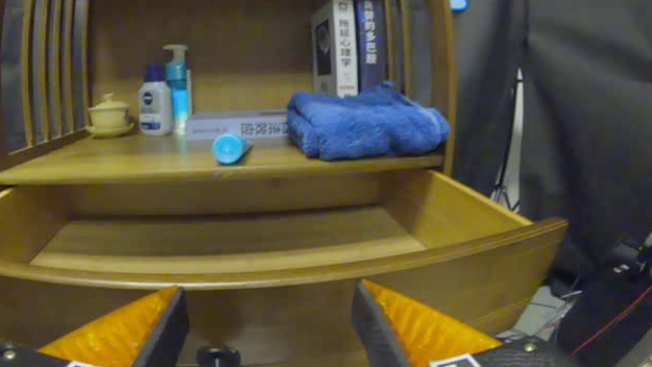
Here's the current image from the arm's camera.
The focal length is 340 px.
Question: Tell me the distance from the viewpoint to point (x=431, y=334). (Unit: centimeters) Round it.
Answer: Depth: 11 centimeters.

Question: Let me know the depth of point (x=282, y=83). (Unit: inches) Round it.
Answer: 27 inches, roughly.

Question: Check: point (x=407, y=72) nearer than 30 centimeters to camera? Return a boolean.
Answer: False

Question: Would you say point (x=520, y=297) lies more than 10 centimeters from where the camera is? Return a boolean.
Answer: True

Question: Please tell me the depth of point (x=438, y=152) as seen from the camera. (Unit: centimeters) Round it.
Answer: 44 centimeters from the camera.

